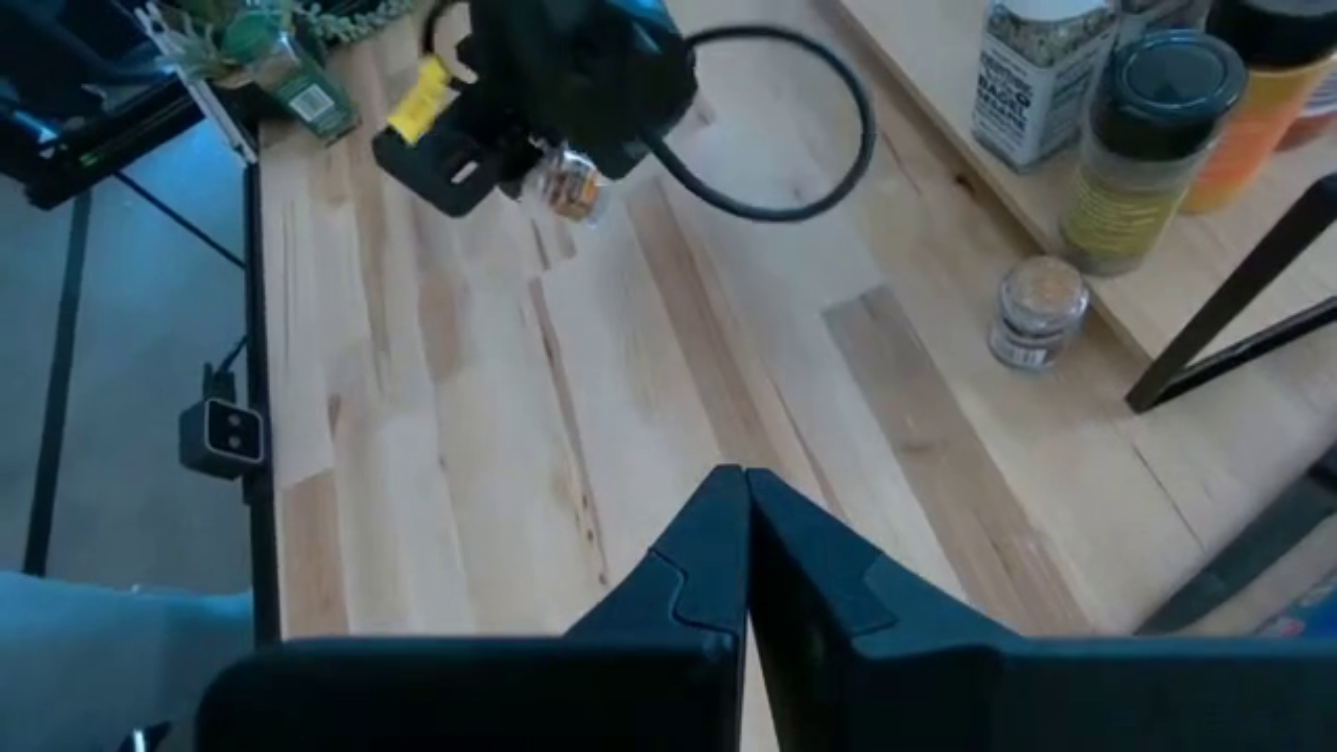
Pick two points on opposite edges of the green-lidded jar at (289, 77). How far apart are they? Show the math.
True span ≈ 4.4 cm
Edges: (274, 94), (310, 56)
Apparent span = √((310 - 274)² + (94 - 56)²) = 52 px
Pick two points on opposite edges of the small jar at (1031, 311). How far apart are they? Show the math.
True span ≈ 3.7 cm
Edges: (1000, 305), (1081, 322)
Apparent span = √((1081 - 1000)² + (322 - 305)²) = 83 px
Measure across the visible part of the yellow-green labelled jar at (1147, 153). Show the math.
True span ≈ 4.6 cm
Edges: (1089, 123), (1194, 178)
Apparent span = √((1194 - 1089)² + (178 - 123)²) = 119 px
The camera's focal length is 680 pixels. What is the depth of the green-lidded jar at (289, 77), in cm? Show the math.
Depth = focal length · true span / apparent span = 680 · 4.4 / 52 = 57.5 cm
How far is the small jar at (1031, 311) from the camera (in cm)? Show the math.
Depth = focal length · true span / apparent span = 680 · 3.7 / 83 = 30.3 cm
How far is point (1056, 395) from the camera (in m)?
0.35
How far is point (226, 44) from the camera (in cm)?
56.6
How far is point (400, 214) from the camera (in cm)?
56.0
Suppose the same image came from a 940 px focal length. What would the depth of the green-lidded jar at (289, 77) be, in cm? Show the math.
Depth = focal length · true span / apparent span = 940 · 4.4 / 52 = 79.5 cm
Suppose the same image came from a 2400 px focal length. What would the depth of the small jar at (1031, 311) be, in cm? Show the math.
Depth = focal length · true span / apparent span = 2400 · 3.7 / 83 = 107.0 cm
